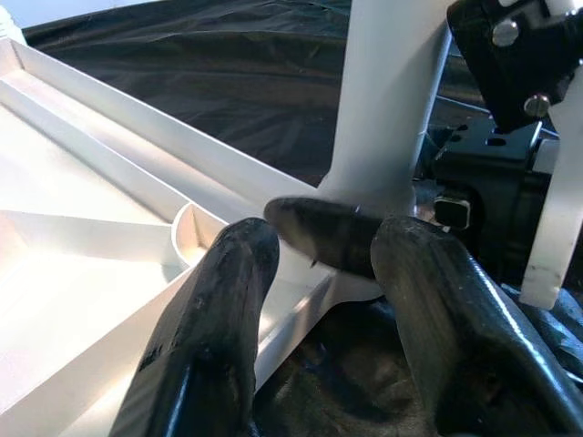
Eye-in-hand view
Operator: Does pixel column 94, row 318 appear deeper in the image than pixel column 83, row 61? (yes/no)
Robot: no
Operator: What distance separates pixel column 503, row 211 from the camera? Roughly is fine.
Robot: 12cm
Operator: So which is further, pixel column 291, row 86 or pixel column 561, row 205?
Robot: pixel column 291, row 86
Operator: depth from camera for pixel column 281, row 176
Roughly is fine.
Robot: 21cm
Operator: Quick one: depth of pixel column 457, row 200? Roughly is fine.
Robot: 12cm
Operator: How distant is pixel column 94, row 318 from pixel column 291, row 86? Roughly is fine.
Robot: 28cm
Operator: How far is pixel column 281, row 176 located from pixel column 561, row 205? Roughly is fine.
Robot: 14cm
